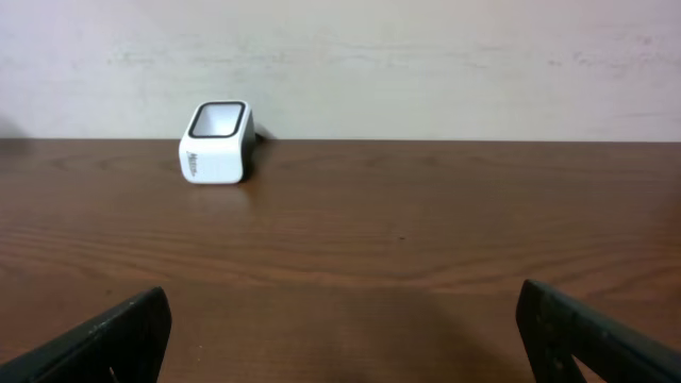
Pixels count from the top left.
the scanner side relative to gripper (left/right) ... Left
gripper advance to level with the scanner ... 0.376 m
